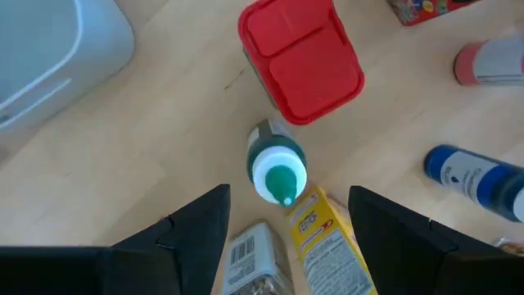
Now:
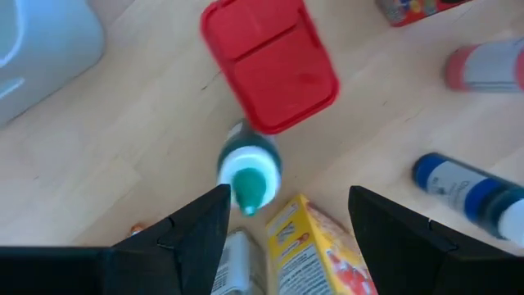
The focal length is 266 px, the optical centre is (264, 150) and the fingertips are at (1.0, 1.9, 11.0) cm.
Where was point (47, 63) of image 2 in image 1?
[92, 63]
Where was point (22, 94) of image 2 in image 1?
[65, 93]
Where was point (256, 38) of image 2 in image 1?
[290, 37]
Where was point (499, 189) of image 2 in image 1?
[511, 174]
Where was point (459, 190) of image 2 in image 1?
[473, 177]
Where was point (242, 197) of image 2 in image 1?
[279, 190]
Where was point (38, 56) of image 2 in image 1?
[87, 57]
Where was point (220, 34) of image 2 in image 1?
[256, 33]
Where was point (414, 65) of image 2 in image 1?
[425, 62]
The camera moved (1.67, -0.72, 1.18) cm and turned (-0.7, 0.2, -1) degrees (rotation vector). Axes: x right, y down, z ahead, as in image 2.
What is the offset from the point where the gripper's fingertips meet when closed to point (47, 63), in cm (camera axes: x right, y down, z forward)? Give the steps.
Match in image 1: (92, 63)
Lens distortion: small
Corrected for the turn = (92, 63) rotated by (0.7, -0.2, 1) degrees = (92, 56)
Parallax in x = 92 - 47 = 45 px
Pixels from centre = 92 - 264 = -172 px
Depth = (focal length * move right - pixels from centre * move ahead) / parallax = (266 * 1.67 - (-172) * 1.18) / 45 = (444.22 - (-202.96)) / 45 = 647.18 / 45 = 14.4 cm
Right of the camera: about -11.9 cm
Down from the camera: about -4.8 cm
Offset = (right, down, depth) - fingertips = (-11.9, -4.8, 14.4) - (1.0, 1.9, 11.0) = (-12.9, -6.7, 3.4) cm
Between the fingers? no
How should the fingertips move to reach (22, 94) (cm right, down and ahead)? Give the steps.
Match in image 1: (65, 93)
Lens distortion: small
Corrected for the turn = (65, 93) rotated by (0.7, -0.2, 1) degrees = (64, 86)
Parallax in x = 64 - 22 = 42 px
Pixels from centre = 64 - 264 = -200 px
Depth = (focal length * move right - pixels from centre * move ahead) / parallax = (266 * 1.67 - (-200) * 1.18) / 42 = (444.22 - (-236)) / 42 = 680.22 / 42 = 16.2 cm
Right of the camera: about -14.9 cm
Down from the camera: about -3.4 cm
Offset = (right, down, depth) - fingertips = (-14.9, -3.4, 16.2) - (1.0, 1.9, 11.0) = (-15.9, -5.3, 5.2) cm
Between the fingers? no
